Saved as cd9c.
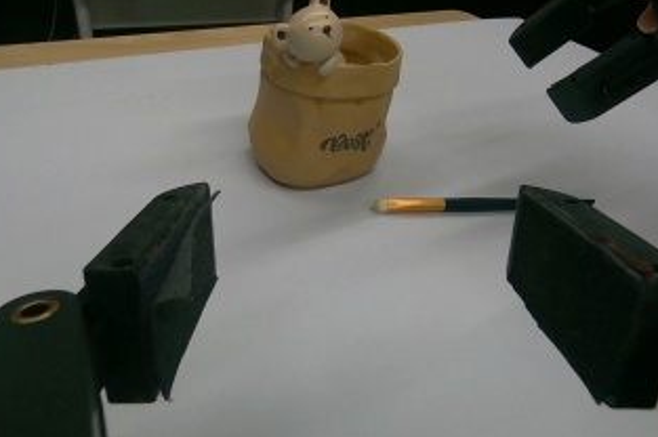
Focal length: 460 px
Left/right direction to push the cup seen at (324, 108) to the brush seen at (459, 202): right.
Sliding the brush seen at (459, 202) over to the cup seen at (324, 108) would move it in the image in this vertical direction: up.
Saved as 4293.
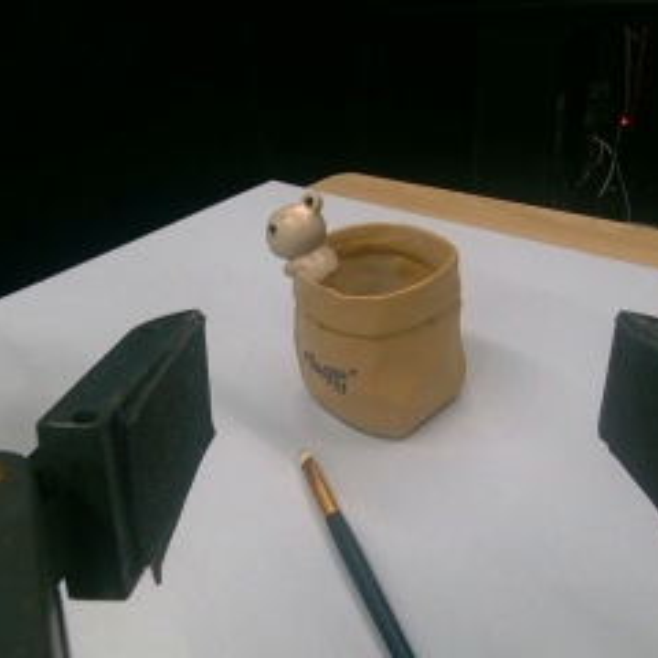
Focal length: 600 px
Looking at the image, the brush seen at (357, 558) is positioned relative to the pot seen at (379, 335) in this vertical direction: down.
